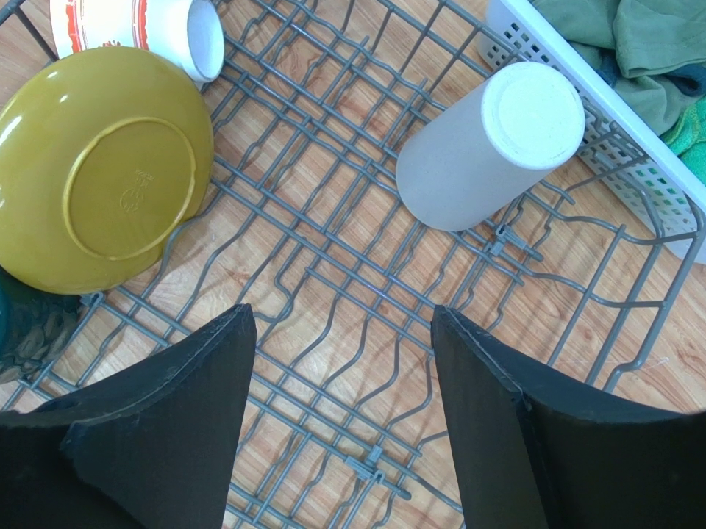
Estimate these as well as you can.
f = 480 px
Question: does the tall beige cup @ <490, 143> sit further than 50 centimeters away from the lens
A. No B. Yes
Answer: A

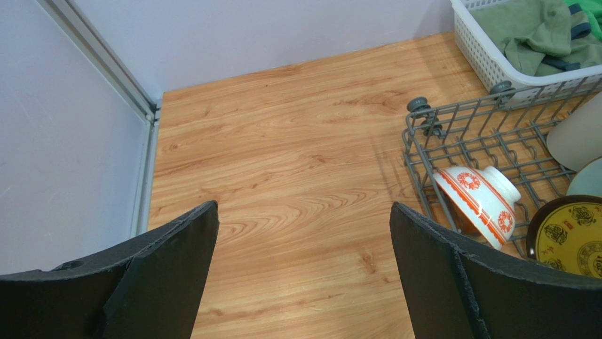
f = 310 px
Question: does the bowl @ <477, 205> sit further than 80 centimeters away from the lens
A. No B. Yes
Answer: A

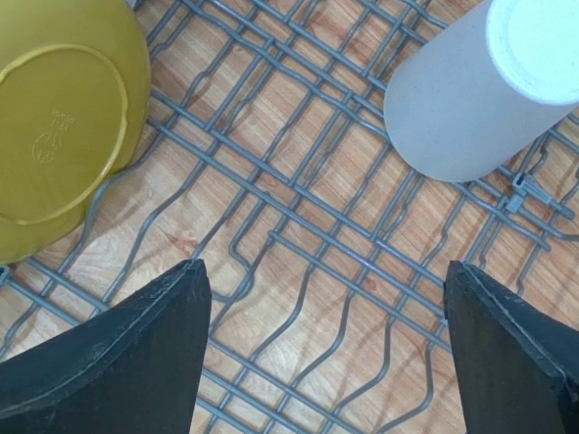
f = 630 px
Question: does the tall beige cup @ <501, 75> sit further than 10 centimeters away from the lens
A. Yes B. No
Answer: A

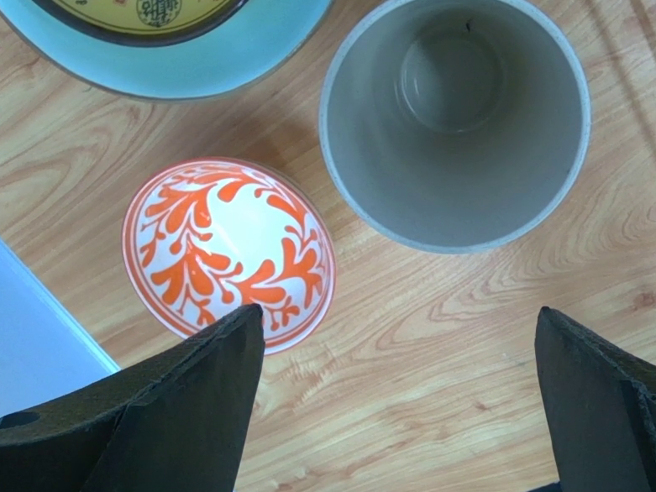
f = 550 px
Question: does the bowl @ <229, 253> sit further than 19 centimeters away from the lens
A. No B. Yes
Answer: B

